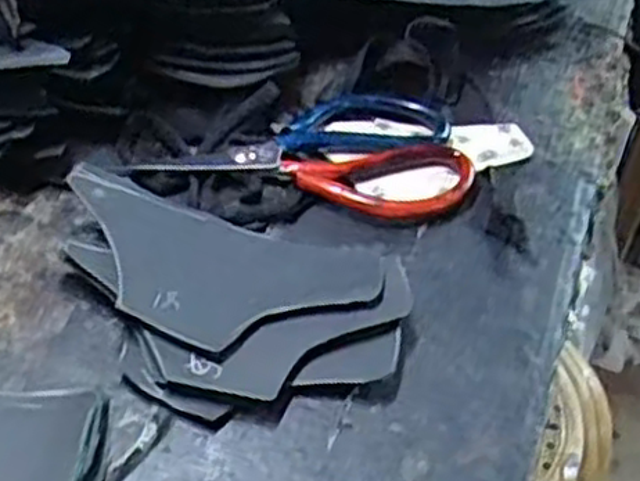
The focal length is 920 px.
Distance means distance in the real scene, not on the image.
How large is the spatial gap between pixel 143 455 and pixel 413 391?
118 mm

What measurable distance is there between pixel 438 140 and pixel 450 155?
1.9 cm

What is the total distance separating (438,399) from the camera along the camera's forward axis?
394mm

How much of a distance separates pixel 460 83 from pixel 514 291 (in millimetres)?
165

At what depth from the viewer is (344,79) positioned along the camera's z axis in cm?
55.6

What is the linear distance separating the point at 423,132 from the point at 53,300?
0.799ft

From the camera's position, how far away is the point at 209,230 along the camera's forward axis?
1.435ft

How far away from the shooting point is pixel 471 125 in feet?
1.796

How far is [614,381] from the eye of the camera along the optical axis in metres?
1.484

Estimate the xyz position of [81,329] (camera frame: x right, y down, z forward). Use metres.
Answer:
(-0.107, 0.040, 0.402)

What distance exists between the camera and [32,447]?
257 millimetres

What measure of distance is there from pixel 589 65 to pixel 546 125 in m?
0.083

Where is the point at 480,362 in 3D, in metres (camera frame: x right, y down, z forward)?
(0.071, 0.055, 0.412)

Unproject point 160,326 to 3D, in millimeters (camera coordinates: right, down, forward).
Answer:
(-68, 36, 383)

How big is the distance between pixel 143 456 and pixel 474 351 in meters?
0.156

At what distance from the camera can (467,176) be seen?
504 millimetres

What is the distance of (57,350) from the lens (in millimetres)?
393

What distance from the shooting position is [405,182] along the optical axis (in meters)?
0.503
